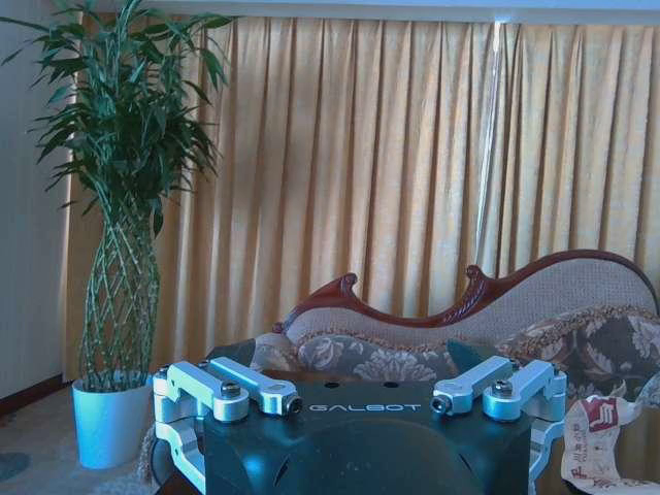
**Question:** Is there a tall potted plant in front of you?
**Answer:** Yes, a tall plant with woven stems stands in a pot on the left.

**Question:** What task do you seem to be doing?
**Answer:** Possibly picking up litter, but it's unclear.

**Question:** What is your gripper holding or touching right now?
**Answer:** The gripper doesn't appear to be holding or touching anything.

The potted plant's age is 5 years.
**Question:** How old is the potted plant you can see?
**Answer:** 5 years

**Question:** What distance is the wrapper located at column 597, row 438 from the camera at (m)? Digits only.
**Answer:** 0.45

